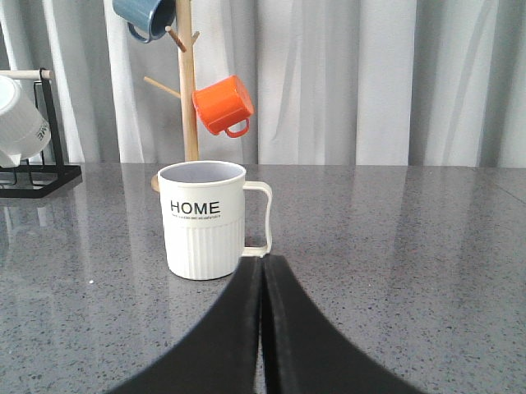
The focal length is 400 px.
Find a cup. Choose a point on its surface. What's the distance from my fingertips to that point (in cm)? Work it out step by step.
Where the fingertips would meet: pixel (270, 298), depth ≈ 11.7 cm
Cup: pixel (201, 192), depth ≈ 34.6 cm
Ahead = object depth - fingertip depth = 34.6 - 11.7 = 22.9 cm
Right of the fingertips ≈ -5.3 cm
Down from the fingertips ≈ -2.8 cm
Straight-line distance = √(ahead² + right² + down²) = √(22.9² + (-5.3)² + (-2.8)²) = 23.7 cm
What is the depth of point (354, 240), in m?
0.46
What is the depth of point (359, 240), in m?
0.46
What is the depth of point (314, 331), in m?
0.07
